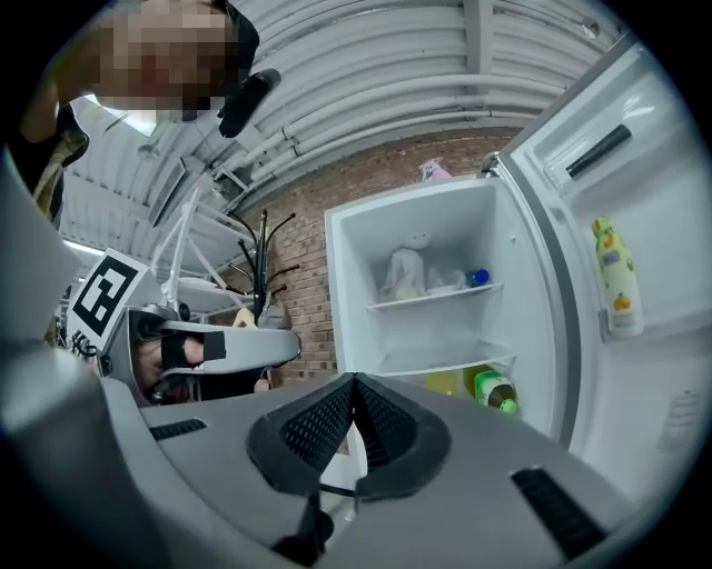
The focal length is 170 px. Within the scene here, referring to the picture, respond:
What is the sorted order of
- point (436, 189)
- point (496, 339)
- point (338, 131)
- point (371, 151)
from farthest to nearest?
point (371, 151) > point (338, 131) > point (496, 339) > point (436, 189)

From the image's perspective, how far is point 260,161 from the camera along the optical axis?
108.8 centimetres

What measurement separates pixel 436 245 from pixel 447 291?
0.19m

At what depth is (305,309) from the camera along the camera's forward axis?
3.278 ft

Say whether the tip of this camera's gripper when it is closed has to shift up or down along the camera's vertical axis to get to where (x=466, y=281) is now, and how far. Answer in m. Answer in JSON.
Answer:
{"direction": "up", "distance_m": 0.068}

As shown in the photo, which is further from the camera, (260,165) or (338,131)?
(260,165)

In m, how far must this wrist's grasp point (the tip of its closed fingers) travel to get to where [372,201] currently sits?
0.38

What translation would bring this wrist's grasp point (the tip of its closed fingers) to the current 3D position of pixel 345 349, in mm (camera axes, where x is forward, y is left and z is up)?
(230, 15, -78)

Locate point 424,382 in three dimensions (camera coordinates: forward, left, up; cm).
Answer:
(62.6, -28.7, -40.7)

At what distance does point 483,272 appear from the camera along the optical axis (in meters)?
0.43

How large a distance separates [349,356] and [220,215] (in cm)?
114.9

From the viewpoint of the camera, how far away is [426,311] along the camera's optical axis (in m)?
0.69

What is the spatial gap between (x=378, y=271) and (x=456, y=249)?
0.34 metres

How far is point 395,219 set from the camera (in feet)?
1.39

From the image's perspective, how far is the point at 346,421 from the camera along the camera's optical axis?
0.306 ft

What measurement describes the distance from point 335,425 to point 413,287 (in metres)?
0.53

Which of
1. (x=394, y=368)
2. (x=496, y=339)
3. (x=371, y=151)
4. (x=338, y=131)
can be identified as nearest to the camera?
(x=496, y=339)

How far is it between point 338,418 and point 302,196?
1432mm

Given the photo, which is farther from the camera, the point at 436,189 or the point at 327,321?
the point at 327,321

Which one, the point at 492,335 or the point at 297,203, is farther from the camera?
the point at 297,203

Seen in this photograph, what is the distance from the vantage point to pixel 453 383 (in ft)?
1.35

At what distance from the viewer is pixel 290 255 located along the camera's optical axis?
1.11 metres

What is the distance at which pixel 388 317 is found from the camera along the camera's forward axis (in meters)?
0.73

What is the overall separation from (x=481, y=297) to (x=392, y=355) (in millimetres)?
430

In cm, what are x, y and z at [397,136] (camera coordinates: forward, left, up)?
(103.3, -32.2, 117.1)

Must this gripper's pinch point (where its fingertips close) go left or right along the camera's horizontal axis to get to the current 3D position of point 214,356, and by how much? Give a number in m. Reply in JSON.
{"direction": "left", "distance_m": 0.087}

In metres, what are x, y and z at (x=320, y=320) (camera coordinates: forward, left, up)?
(0.957, 0.205, -0.199)
